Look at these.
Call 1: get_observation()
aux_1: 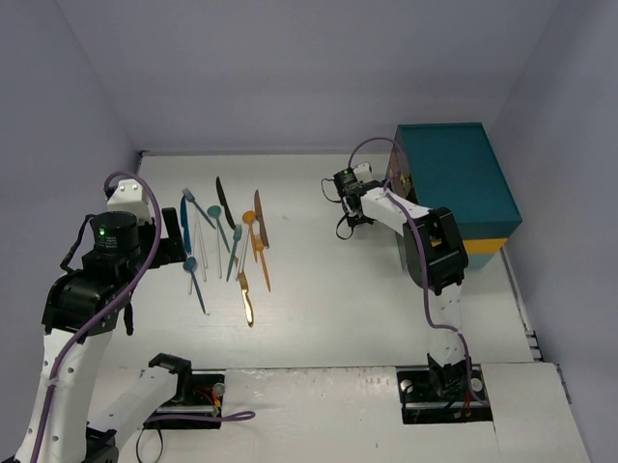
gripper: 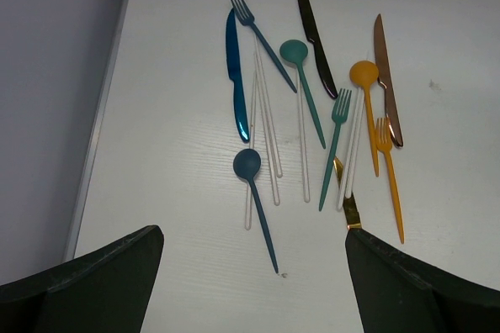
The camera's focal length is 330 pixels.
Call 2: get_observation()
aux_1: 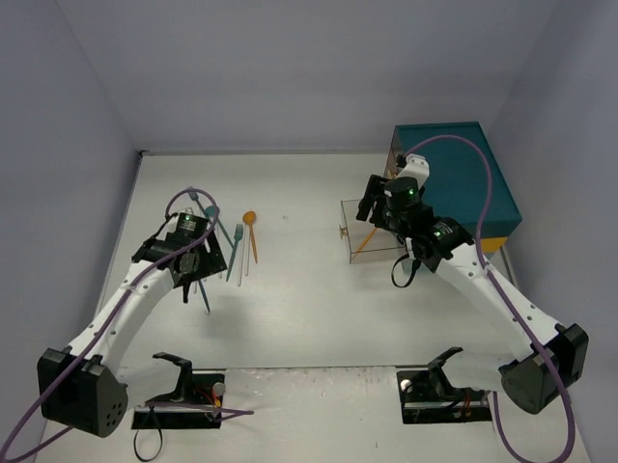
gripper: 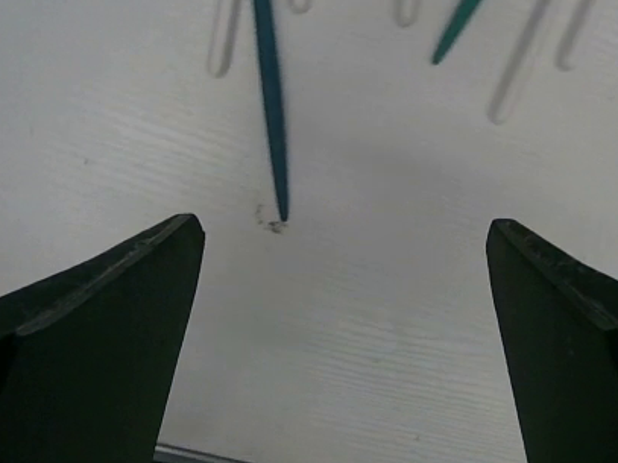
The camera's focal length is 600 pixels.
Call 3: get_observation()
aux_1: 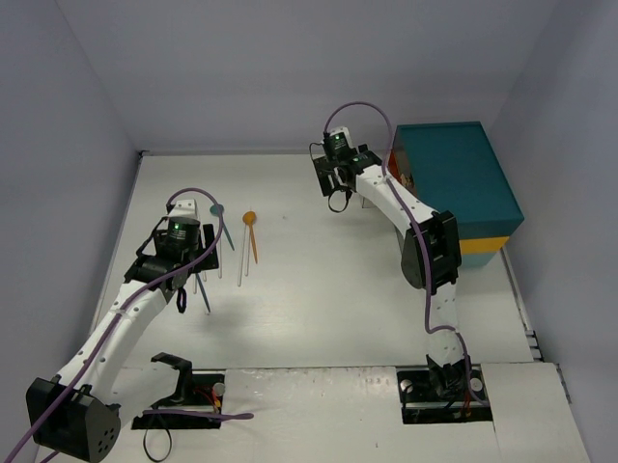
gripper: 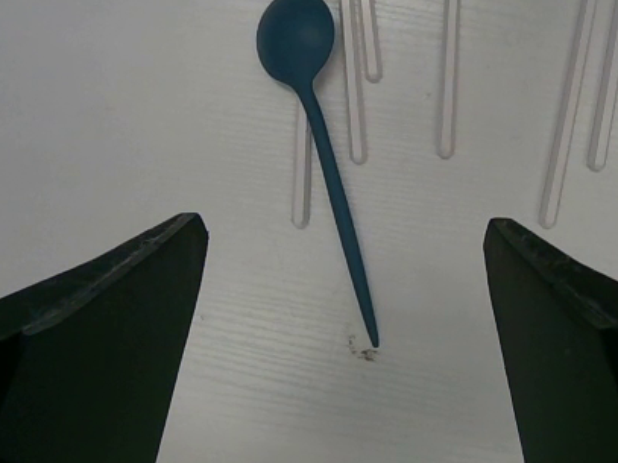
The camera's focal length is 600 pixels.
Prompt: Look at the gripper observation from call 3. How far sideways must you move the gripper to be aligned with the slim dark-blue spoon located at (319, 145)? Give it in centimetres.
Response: Left: 1.7 centimeters

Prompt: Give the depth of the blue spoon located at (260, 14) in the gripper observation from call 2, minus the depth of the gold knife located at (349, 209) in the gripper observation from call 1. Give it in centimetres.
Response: -22.2 centimeters

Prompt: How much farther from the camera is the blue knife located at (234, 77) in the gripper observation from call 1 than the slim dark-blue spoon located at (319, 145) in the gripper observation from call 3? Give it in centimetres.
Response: 19.9 centimeters

